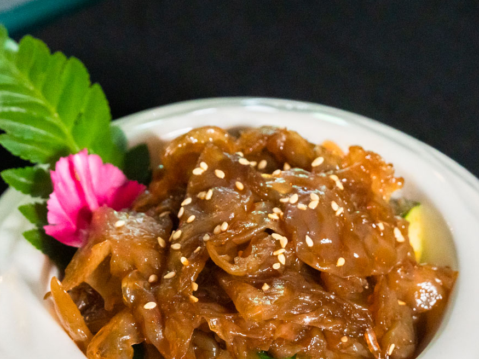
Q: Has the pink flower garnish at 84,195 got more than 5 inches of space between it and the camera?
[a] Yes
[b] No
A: a
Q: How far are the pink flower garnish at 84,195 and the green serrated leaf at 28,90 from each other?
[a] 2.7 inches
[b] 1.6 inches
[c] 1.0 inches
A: b
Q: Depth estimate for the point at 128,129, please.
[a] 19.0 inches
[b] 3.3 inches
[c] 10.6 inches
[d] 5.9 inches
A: c
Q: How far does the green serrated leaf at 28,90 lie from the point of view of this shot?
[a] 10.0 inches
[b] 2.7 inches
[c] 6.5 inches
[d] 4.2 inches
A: a
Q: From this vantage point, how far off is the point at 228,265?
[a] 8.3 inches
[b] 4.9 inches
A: a
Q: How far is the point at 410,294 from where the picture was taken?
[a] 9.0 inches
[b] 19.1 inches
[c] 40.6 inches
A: a
